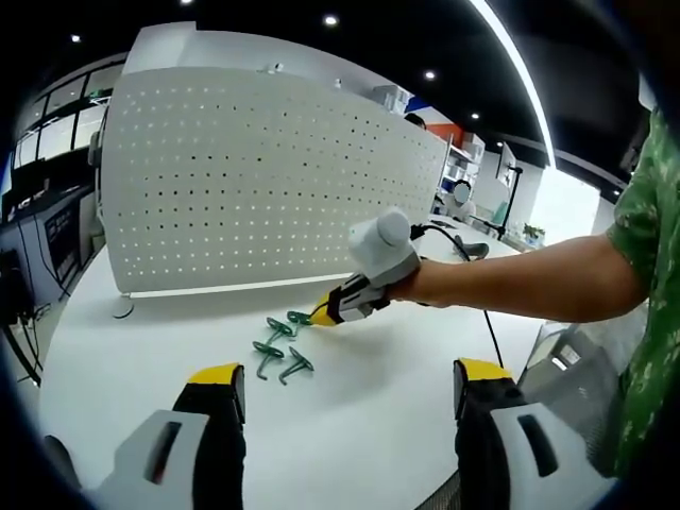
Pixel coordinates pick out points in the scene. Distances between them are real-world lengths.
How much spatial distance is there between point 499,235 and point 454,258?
1482 millimetres

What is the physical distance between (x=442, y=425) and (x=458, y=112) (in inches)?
196.49

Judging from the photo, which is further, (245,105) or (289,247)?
(289,247)

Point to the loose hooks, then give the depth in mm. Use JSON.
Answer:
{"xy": [278, 356], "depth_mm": 265}

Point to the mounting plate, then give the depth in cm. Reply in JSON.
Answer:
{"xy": [266, 181], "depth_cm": 32.4}

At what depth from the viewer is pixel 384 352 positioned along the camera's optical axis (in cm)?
32.1

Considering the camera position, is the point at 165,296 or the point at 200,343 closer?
the point at 200,343

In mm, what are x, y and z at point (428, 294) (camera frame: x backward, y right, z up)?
(-252, 99, -41)

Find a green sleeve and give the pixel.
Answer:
(661, 228)

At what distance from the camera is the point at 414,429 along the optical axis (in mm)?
202

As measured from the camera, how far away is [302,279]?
0.454m

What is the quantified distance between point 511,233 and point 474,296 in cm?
347.3

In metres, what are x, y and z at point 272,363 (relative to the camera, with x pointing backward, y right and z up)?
(-0.260, -0.095, -0.135)

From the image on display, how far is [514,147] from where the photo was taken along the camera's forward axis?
374.7 centimetres

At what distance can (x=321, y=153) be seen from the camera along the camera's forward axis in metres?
0.349

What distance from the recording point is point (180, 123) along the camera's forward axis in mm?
205

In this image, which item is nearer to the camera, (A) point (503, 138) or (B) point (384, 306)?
(B) point (384, 306)

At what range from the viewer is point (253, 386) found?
0.724ft

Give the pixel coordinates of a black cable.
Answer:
(491, 329)

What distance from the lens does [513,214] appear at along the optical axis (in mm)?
4237

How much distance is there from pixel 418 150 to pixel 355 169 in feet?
0.585
